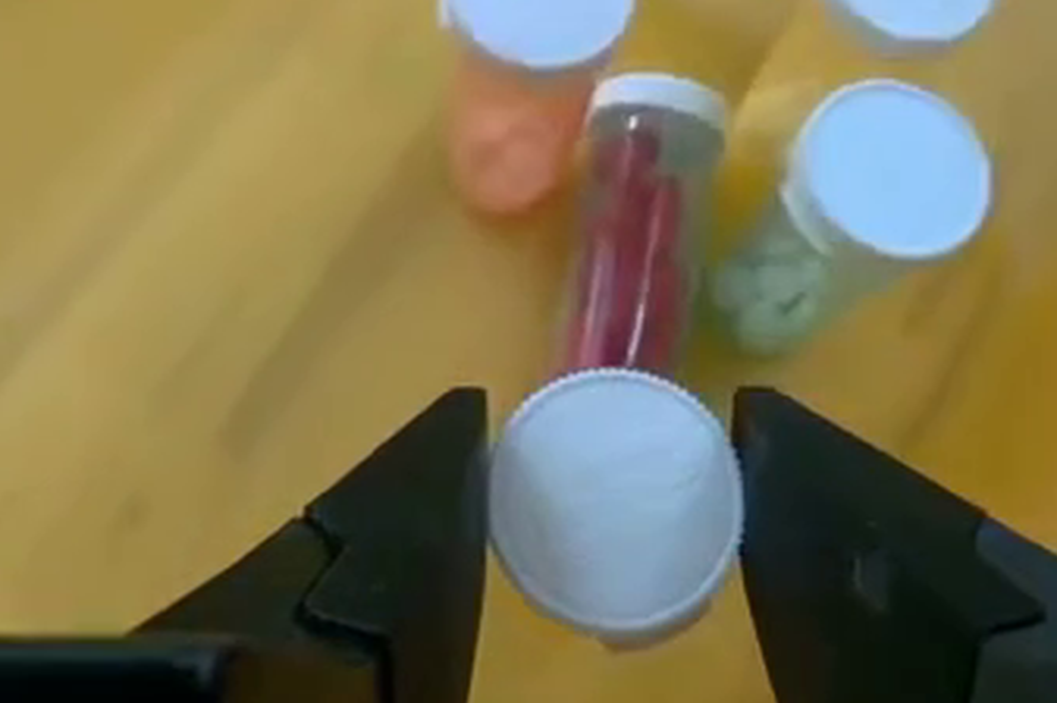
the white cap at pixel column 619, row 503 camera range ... 92 millimeters
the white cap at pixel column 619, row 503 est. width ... 23 millimeters
